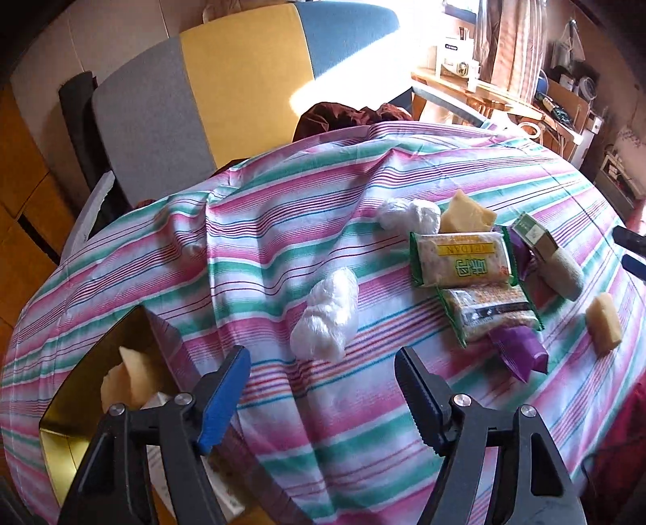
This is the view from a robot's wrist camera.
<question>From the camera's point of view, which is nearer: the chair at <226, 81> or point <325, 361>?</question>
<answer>That would be point <325, 361>.</answer>
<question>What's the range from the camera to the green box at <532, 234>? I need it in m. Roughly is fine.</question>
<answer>That's 0.19 m.</answer>
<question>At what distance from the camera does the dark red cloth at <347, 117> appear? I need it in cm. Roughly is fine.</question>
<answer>I'd say 47 cm.</answer>
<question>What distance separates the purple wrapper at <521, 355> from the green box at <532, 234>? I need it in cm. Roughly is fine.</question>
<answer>14 cm or so.</answer>
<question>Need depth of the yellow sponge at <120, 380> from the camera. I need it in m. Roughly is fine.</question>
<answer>It's about 0.14 m away.</answer>
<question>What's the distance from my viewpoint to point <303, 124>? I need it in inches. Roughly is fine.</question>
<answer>Roughly 19 in.</answer>
